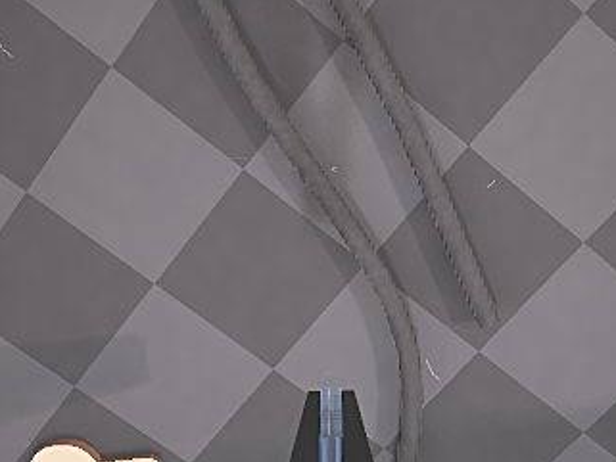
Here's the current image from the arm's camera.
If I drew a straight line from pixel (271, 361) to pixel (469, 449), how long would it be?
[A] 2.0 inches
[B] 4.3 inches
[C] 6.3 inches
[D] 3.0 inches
[D]
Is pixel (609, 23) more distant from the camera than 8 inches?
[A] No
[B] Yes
[A]
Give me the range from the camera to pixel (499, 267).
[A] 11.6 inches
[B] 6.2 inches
[B]
